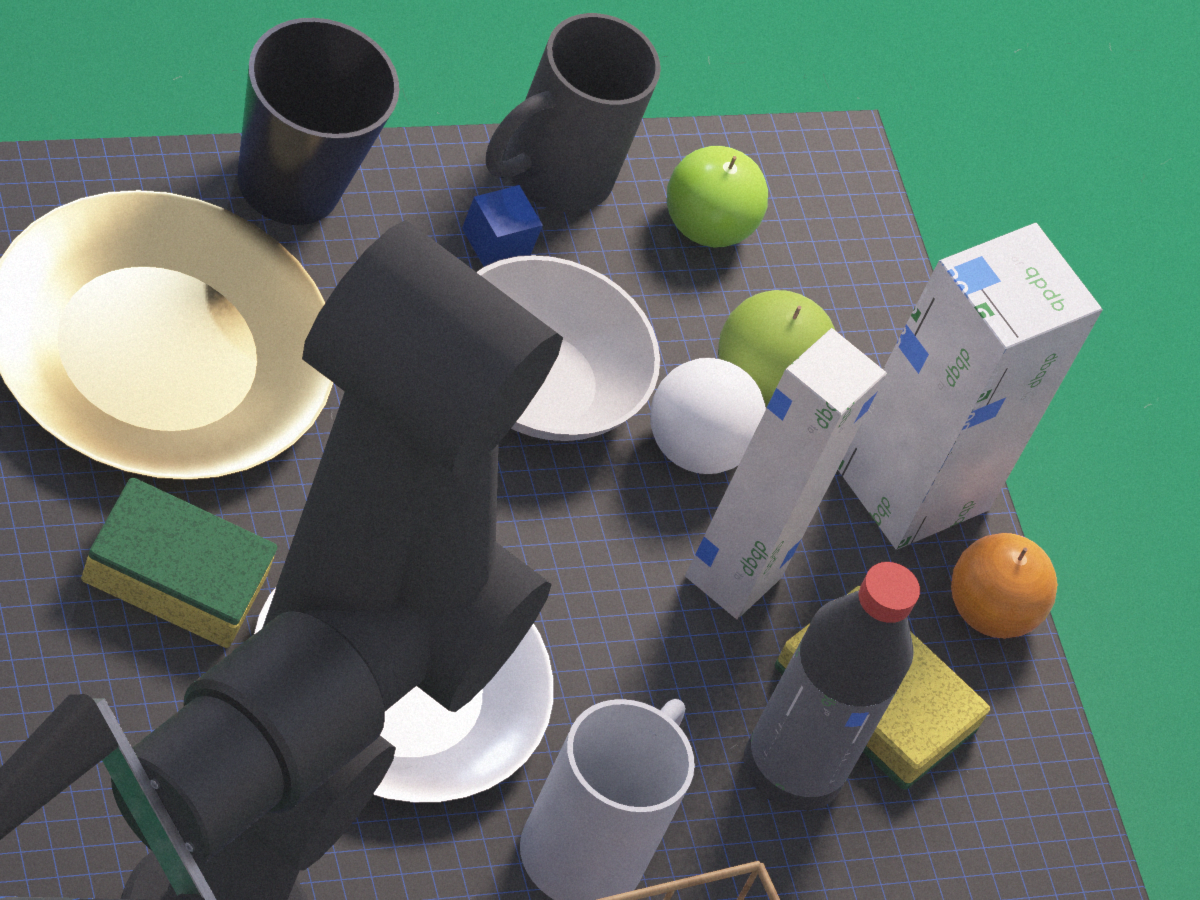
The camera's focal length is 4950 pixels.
Operator: So is the mug at column 608, row 800 further from the camera than 1 meter, would you say? Yes or no?
Robot: yes
Operator: Find the depth of point column 110, row 854. (Unit: meters) Leave out the unit.
Robot: 2.62
Operator: how about the bottle at column 834, row 692, is it farther than 2 meters from the camera
Yes or no?
Robot: yes
Operator: I want to know how far point column 110, row 854 is from the sponge at column 179, row 562. (Unit: meters) Leave out the unit.
Robot: 0.18
Operator: What's the distance from my viewpoint to the sponge at column 179, row 562? (Unit: meters) Leave out the unit.
Robot: 2.71
Operator: The block at column 502, row 225 — depth? (Unit: meters) Leave out the unit.
Robot: 2.90
Operator: What's the range from the camera to point column 555, row 267? (Unit: meters) Leave out the unit.
Robot: 2.89
Operator: So how far away from us is point column 279, row 338 in this picture? (Unit: meters) Leave out the unit.
Robot: 2.84
